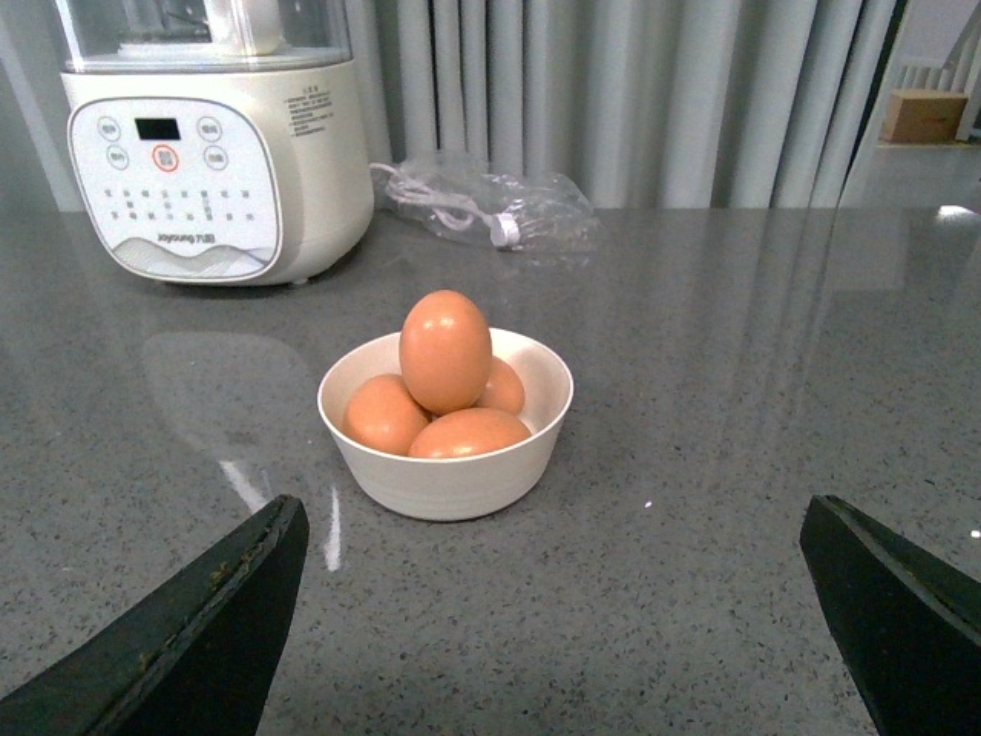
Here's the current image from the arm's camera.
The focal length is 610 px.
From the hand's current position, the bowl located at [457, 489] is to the left.
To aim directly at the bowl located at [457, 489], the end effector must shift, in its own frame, down.
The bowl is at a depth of 10.0 inches.
